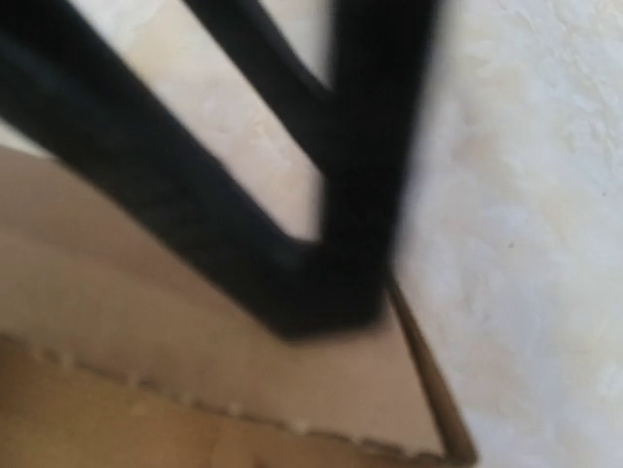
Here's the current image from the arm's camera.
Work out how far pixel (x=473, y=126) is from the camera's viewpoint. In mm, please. Roughly 198 mm
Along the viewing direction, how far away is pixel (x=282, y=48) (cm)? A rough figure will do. Roughly 10 cm
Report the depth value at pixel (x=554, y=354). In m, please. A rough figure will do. Roughly 0.18 m
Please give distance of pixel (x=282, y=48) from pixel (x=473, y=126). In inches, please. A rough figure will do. Roughly 5 in
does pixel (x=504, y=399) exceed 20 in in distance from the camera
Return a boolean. False
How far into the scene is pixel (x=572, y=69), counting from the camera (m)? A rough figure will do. Roughly 0.22 m
